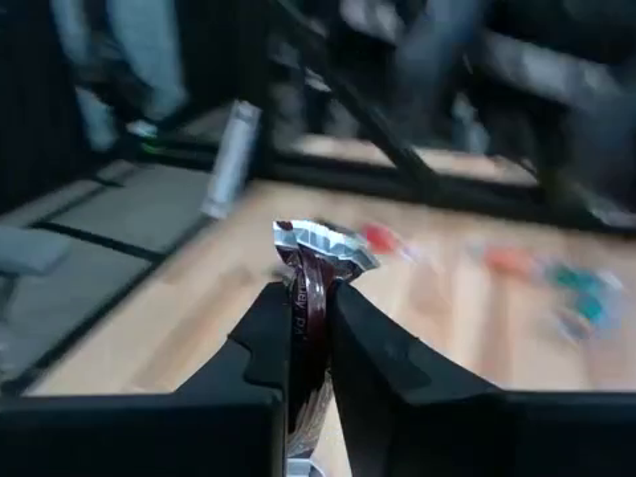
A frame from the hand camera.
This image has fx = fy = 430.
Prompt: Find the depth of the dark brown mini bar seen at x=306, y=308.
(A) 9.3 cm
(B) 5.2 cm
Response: A

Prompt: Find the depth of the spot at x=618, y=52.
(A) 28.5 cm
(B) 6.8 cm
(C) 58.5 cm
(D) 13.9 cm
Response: D

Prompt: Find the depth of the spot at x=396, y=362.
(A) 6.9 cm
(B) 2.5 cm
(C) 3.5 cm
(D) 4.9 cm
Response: A

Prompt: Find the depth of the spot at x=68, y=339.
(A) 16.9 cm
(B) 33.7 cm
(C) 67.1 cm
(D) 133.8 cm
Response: B

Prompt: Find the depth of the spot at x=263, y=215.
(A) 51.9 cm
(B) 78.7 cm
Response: A

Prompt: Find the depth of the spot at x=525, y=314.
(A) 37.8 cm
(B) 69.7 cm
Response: A

